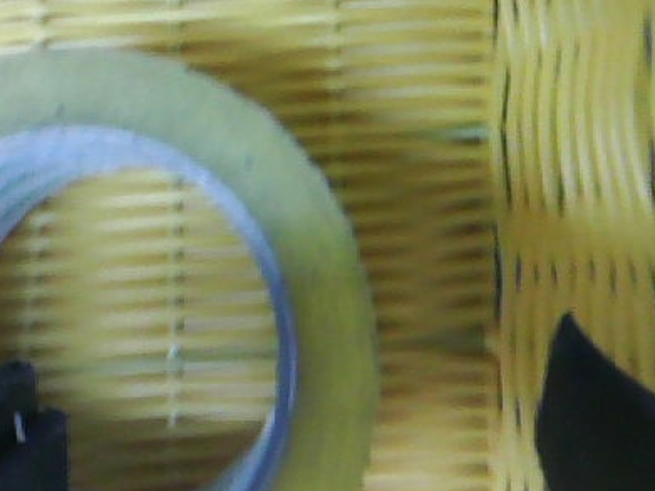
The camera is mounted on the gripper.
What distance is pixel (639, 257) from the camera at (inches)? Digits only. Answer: 6.1
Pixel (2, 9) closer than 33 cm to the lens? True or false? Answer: true
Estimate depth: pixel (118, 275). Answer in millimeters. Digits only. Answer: 199
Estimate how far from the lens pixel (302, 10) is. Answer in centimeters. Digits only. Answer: 19.8
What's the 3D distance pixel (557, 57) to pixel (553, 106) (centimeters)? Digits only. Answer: 1.0
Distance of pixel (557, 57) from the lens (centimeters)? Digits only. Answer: 17.3
